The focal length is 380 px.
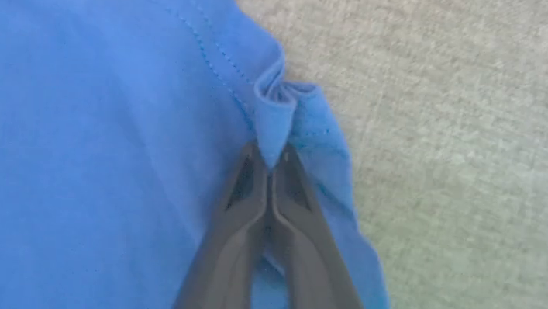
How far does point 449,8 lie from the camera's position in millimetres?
106

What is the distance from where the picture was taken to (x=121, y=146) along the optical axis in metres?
0.119

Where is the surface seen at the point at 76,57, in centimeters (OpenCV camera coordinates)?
(-6.2, -3.0, 11.3)

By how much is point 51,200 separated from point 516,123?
0.137m

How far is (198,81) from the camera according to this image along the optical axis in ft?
0.363

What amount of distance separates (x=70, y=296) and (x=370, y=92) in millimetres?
106

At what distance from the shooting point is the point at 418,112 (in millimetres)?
108

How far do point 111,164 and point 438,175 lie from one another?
3.84 inches

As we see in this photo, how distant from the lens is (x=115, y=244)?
0.114 meters

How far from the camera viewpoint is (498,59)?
0.345ft

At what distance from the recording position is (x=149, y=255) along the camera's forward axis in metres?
0.114

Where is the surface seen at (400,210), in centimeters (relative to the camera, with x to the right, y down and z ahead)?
(3.5, 1.5, 11.0)

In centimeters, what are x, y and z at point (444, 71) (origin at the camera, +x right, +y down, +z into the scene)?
(4.7, -2.3, 10.7)

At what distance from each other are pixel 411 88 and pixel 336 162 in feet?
0.099

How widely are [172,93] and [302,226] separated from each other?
58 mm

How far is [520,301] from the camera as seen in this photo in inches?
4.27

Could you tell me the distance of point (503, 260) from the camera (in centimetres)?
10.8

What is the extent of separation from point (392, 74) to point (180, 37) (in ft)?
0.201
